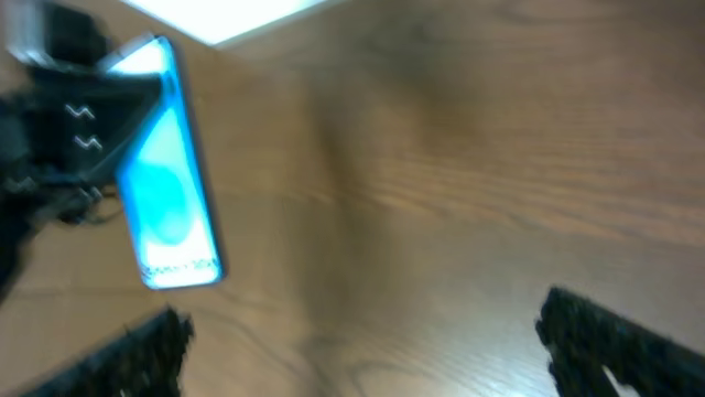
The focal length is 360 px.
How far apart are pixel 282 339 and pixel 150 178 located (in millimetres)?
404

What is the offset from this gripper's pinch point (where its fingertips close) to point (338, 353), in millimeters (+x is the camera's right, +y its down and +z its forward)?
(-14, 179, 392)

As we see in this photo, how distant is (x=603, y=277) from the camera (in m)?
0.31

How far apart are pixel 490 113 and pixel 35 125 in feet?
1.33

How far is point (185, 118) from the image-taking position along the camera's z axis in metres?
0.22

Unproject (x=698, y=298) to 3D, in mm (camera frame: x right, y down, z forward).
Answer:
(269, 78, 273)

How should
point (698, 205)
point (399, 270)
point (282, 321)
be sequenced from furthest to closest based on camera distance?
point (282, 321), point (399, 270), point (698, 205)

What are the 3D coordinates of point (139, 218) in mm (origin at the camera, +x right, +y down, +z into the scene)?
(-146, 15, 247)

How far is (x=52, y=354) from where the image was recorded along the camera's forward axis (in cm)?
72.0

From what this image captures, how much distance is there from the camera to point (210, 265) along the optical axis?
22.2cm

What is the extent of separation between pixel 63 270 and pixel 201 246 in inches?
27.79

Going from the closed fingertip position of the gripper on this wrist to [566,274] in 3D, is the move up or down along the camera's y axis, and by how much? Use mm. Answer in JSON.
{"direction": "down", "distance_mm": 37}

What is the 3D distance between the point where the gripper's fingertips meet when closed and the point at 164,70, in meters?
0.20

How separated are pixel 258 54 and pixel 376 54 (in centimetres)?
33.0

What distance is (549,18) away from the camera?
0.38m

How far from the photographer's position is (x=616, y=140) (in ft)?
1.06

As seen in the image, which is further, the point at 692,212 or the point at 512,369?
the point at 512,369

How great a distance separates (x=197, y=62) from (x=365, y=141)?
2.008ft

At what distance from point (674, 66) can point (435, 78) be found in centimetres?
23.2

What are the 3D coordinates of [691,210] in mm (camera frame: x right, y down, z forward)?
(274, 11, 284)

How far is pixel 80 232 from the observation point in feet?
2.42

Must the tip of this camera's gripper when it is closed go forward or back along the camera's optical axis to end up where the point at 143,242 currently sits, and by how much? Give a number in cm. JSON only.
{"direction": "forward", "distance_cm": 15.4}

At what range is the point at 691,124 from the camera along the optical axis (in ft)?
0.96

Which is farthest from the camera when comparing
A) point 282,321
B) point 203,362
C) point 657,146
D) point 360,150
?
point 203,362

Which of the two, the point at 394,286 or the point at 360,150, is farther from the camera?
the point at 360,150

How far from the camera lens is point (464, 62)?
1.429 ft

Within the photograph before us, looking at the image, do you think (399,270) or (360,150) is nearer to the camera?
(399,270)
